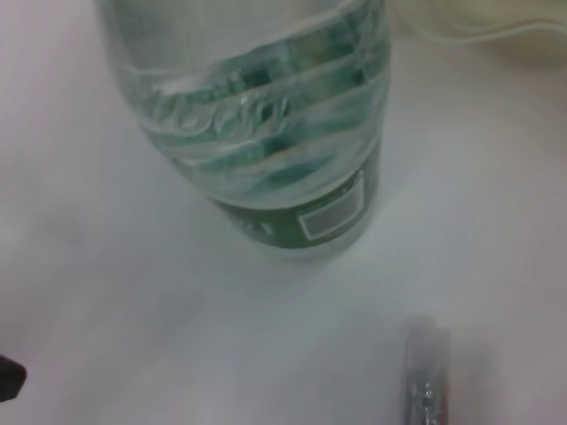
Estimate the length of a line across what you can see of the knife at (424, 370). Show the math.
Actual span ≈ 1.6 cm
Opposite edges: (402, 370), (447, 370)
Span in pixels = 447 - 402 = 45 px
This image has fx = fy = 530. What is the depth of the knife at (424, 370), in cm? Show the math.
Distance from the camera = focal length · actual span / span in pixels = 530 · 1.6 / 45 = 18.8 cm
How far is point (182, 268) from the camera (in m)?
0.21
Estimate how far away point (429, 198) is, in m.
0.21
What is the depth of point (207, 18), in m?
0.09
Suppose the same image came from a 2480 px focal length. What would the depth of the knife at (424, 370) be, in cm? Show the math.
Distance from the camera = focal length · actual span / span in pixels = 2480 · 1.6 / 45 = 88.2 cm
